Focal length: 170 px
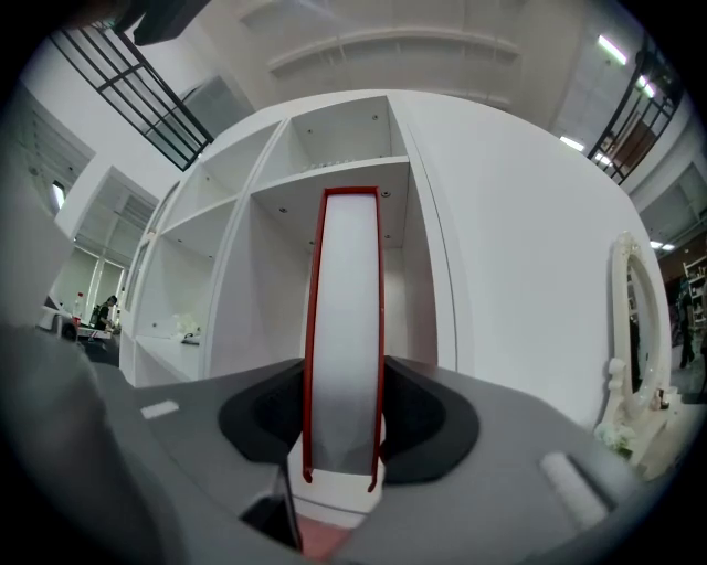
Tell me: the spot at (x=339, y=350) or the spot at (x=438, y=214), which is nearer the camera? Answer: spot at (x=339, y=350)
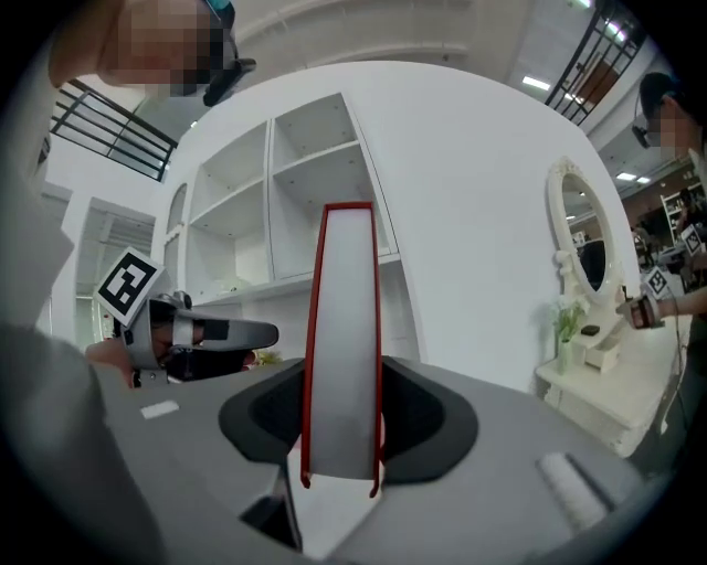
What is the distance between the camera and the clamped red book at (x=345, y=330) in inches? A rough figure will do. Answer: 4
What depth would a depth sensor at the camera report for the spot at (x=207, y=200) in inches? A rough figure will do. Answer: 23
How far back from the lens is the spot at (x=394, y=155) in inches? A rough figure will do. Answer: 21
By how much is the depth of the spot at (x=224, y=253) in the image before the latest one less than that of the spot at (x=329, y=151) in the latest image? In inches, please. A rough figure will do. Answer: 7
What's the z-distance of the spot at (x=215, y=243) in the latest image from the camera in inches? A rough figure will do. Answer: 24
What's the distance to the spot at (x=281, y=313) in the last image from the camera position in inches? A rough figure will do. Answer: 24
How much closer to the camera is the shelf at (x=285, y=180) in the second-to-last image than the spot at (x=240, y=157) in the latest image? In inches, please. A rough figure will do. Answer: 14
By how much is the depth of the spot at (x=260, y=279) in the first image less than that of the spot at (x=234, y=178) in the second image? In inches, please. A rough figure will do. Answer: 16
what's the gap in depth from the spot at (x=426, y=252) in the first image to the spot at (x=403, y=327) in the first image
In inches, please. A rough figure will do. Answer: 7
